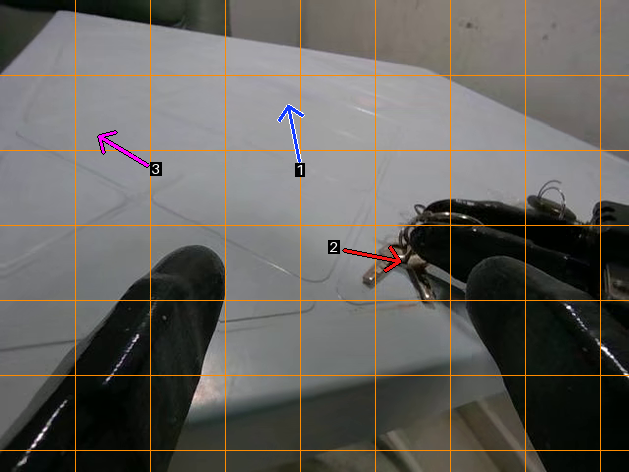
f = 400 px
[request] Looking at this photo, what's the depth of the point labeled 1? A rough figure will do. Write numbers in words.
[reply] seventeen inches
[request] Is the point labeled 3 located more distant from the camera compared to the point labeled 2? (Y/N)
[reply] Y
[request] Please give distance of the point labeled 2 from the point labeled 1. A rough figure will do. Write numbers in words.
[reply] eleven inches
